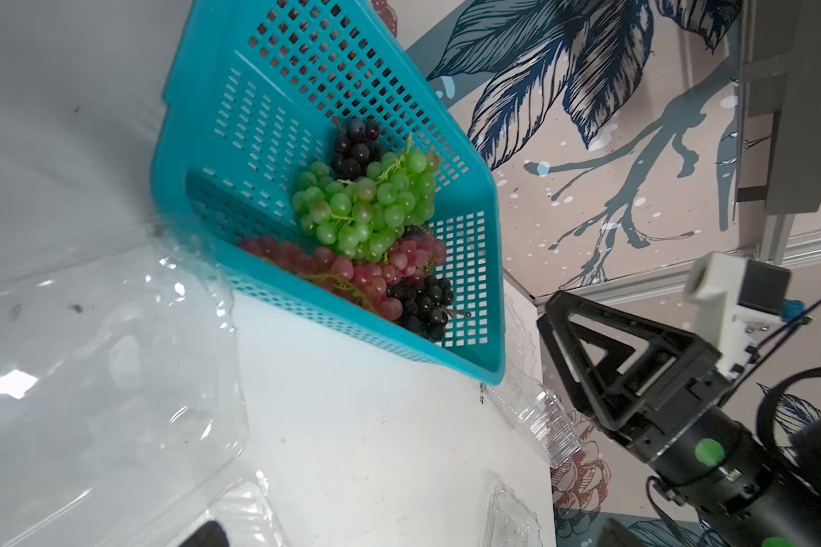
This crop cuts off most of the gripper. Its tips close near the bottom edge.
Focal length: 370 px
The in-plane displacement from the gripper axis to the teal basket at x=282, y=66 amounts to 0.11 m to the left and 0.13 m up.
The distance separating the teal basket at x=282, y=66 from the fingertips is 0.38 m.
